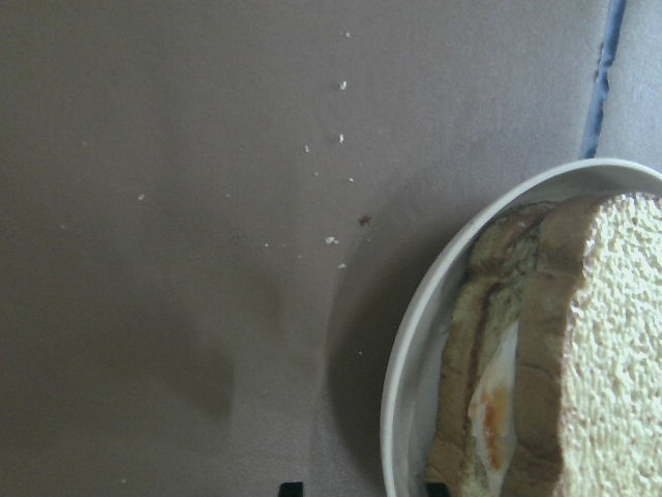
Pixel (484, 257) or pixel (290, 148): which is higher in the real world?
Pixel (484, 257).

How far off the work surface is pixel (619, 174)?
Around 25 mm.

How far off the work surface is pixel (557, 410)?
Around 63 mm.

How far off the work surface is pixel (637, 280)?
Around 52 mm.

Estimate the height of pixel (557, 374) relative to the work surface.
Around 61 mm.

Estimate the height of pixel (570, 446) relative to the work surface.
Around 66 mm.

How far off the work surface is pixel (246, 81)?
Around 0 mm.

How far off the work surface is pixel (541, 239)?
Around 37 mm.

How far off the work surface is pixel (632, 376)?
Around 59 mm.

